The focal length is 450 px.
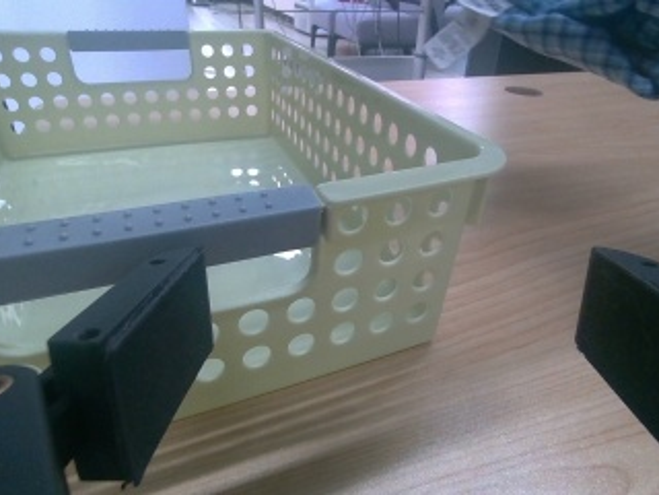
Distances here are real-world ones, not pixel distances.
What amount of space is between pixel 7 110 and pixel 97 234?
28.9 centimetres

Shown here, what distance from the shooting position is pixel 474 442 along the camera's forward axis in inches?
5.72

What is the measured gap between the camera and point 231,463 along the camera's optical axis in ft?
0.46

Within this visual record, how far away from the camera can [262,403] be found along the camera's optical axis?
0.16 metres

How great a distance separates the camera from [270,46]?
342 millimetres

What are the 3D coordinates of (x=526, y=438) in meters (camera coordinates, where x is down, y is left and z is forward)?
(0.064, -0.066, 0.147)

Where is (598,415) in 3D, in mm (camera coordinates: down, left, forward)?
(60, -96, 153)

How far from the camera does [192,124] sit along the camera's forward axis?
362mm

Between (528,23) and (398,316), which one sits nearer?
(398,316)

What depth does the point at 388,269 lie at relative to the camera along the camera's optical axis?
0.15 metres

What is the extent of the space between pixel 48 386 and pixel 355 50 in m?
2.53

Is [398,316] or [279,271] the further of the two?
[279,271]

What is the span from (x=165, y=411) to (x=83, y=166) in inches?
11.82

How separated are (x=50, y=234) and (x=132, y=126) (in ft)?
0.92

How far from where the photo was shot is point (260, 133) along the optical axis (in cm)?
38.0

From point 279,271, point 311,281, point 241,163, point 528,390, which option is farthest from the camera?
point 241,163

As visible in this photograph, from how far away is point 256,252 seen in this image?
0.371 feet

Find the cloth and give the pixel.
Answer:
[639,36]
